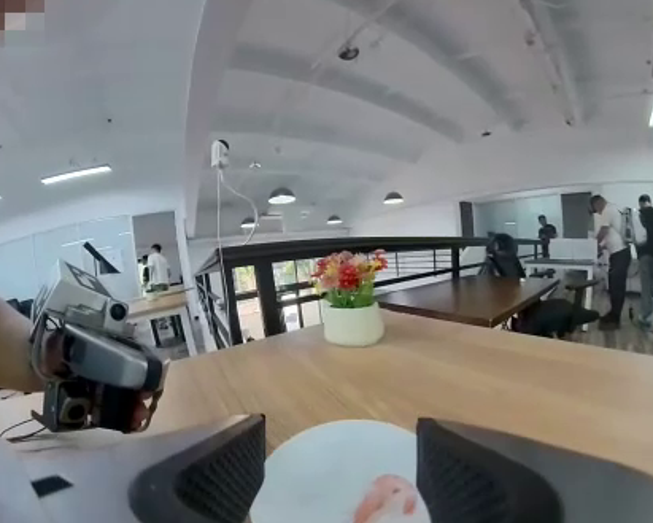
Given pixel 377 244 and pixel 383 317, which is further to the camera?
pixel 377 244

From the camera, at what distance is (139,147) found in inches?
139.74

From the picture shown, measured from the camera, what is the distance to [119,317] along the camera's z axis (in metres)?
0.21

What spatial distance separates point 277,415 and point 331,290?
0.812 ft

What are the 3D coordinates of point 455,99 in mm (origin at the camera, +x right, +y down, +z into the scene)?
(2303, -3104, 3822)

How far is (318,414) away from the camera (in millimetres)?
246

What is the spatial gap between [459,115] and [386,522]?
5.95 meters

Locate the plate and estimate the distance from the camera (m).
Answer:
(313, 515), 0.111 m

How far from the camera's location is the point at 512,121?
13.099ft

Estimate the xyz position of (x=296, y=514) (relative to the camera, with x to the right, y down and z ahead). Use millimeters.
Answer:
(-25, 177, 113)

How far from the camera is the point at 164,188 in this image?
14.847 feet

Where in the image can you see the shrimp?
(383, 503)

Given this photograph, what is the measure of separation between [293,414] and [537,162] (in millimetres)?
6625

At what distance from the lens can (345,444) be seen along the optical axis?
0.18 m

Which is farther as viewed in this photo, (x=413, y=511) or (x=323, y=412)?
(x=323, y=412)

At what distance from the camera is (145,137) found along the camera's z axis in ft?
11.20

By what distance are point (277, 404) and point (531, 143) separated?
22.043 ft

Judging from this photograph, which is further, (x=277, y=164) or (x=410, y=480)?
(x=277, y=164)

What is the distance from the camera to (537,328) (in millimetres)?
1307
